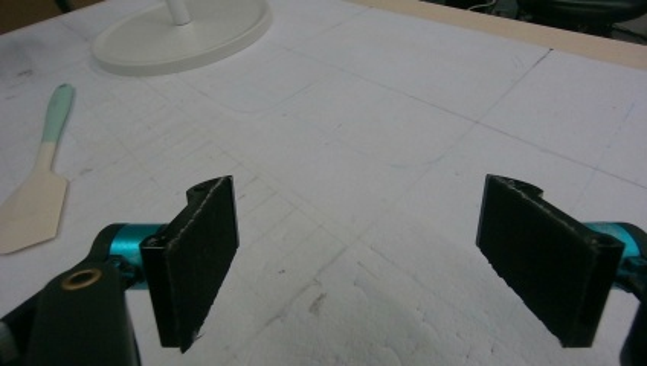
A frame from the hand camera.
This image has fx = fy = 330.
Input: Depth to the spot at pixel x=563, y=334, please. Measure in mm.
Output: Around 71 mm.
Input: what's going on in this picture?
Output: a robot gripper with two open black jaws is over a scuffed white tabletop, with a spatula on the left and a round white base at the back.
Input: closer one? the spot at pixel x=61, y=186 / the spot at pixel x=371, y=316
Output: Pretty sure it's the spot at pixel x=371, y=316.
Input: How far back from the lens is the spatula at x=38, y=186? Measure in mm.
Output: I'd estimate 223 mm.
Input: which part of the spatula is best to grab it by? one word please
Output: handle
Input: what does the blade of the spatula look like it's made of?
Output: pale wood
